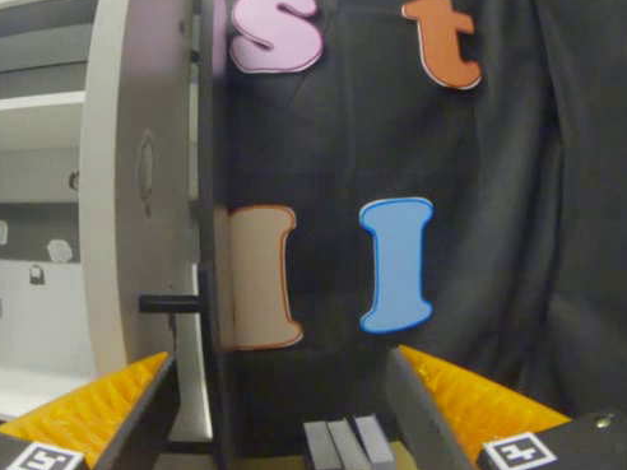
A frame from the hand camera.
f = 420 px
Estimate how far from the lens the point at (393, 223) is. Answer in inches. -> Around 29.3in
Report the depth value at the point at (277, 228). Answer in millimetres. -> Around 715mm
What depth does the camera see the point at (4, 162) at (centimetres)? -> Around 60.9cm
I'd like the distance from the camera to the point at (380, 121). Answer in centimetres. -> Around 73.1cm
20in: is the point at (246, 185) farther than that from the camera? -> Yes
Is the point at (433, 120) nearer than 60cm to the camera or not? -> No
